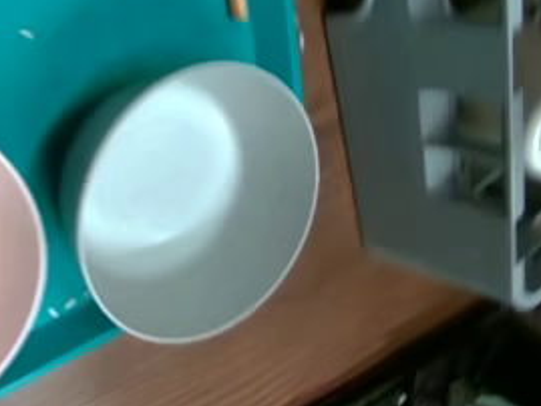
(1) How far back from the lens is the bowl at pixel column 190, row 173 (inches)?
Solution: Close to 12 in.
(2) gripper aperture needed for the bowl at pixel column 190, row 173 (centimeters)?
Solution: Looks like 11 cm.
